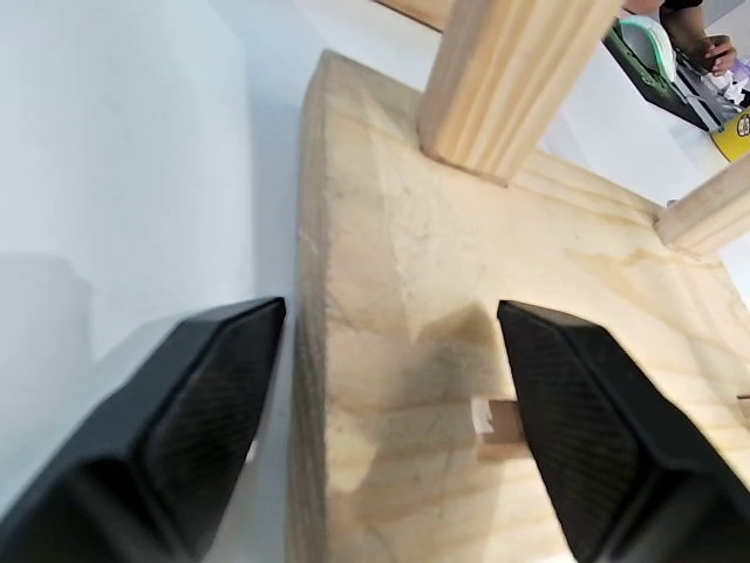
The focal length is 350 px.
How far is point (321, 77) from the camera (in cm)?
12.1
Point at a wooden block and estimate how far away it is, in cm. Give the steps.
Position in the image: (511, 55)
Edges: (441, 45), (565, 95)
Size in the image = sqrt((565 - 441)^2 + (95 - 45)^2) = 134 px
True size ≈ 4.4 cm
Distance from the camera = focal length * true size / size in the image = 350 * 4.4 / 134 = 11.5 cm
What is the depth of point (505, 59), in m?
0.106
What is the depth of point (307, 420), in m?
0.082
